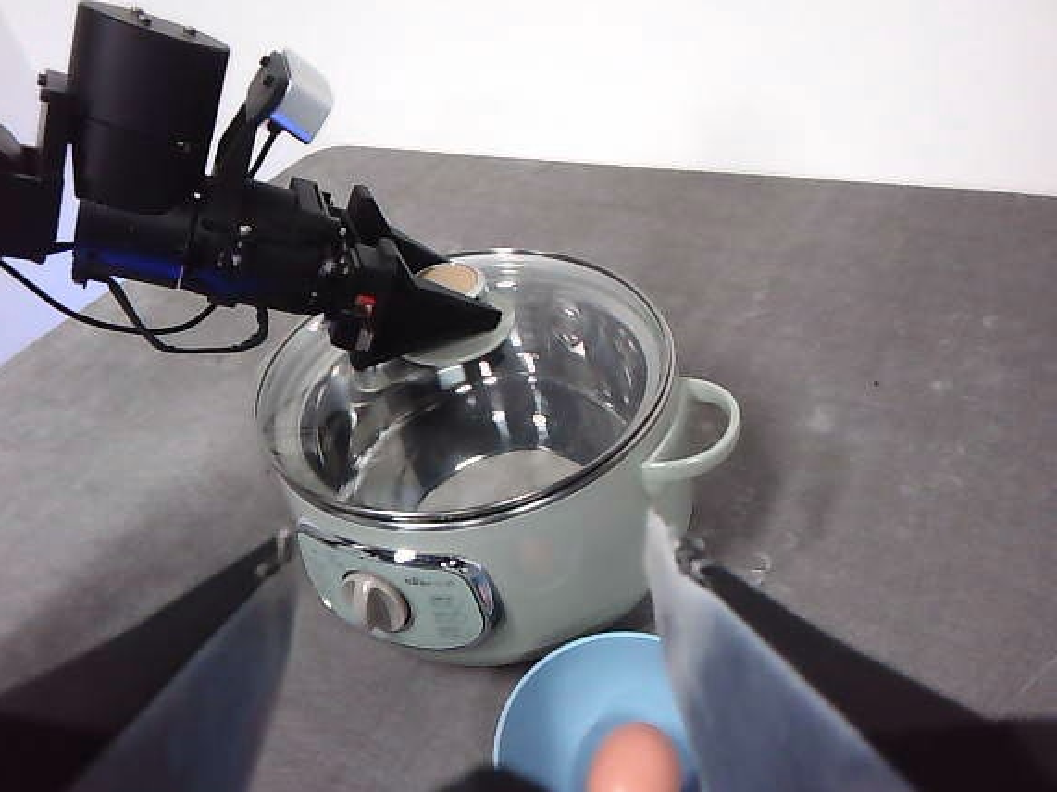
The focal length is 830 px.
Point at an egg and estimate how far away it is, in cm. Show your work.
Pixel: (634, 781)
Endpoints: (585, 780), (683, 780)
Apparent span = 683 - 585 = 98 px
Real span ≈ 4.4 cm
Depth = focal length · real span / apparent span = 830 · 4.4 / 98 = 37.3 cm
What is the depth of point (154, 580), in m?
0.583
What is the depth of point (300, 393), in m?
0.501
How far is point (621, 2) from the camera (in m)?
0.789
